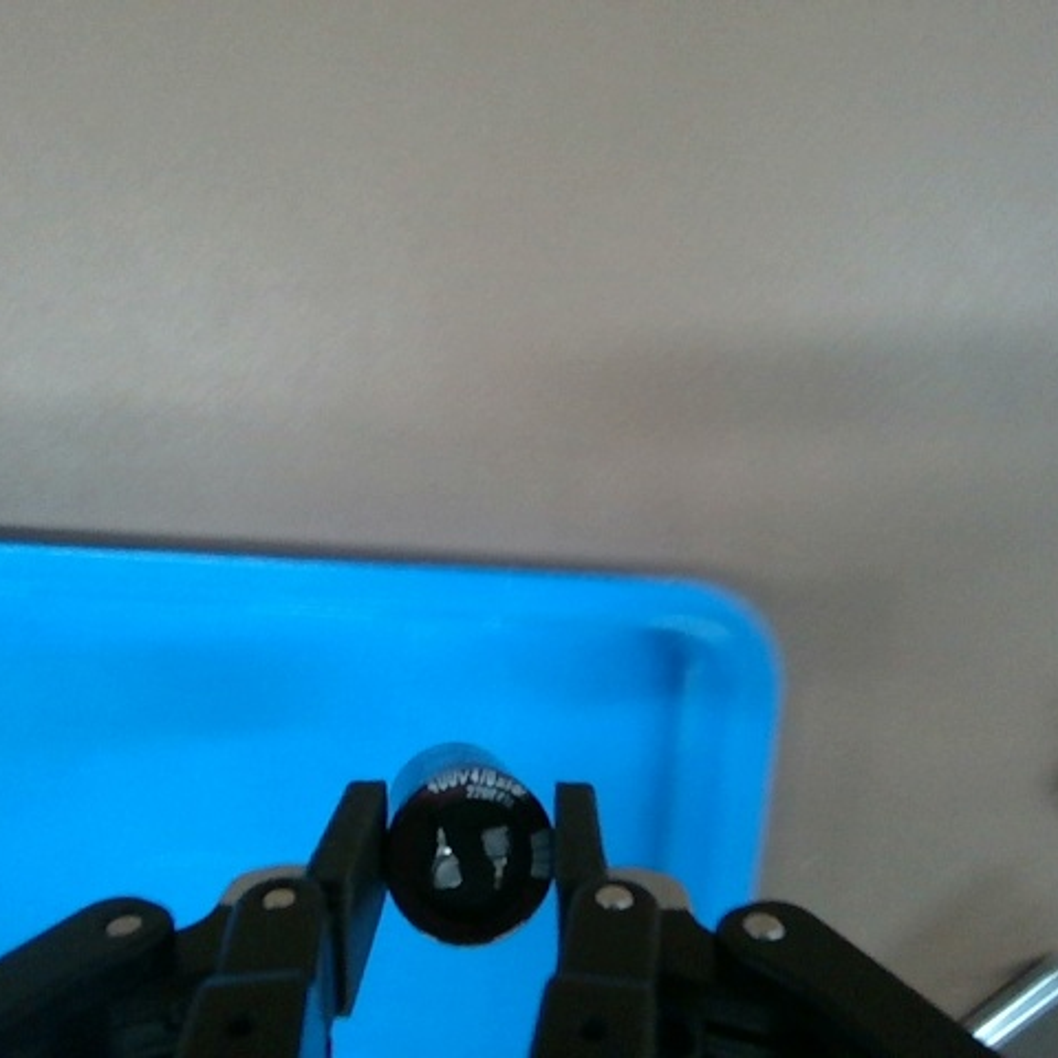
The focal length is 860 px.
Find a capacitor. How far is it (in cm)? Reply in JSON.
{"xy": [466, 834], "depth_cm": 14.2}
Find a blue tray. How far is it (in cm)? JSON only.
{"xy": [76, 728], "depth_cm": 30.8}
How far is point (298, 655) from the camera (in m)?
0.30
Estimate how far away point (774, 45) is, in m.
0.27
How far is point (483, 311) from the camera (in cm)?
28.4
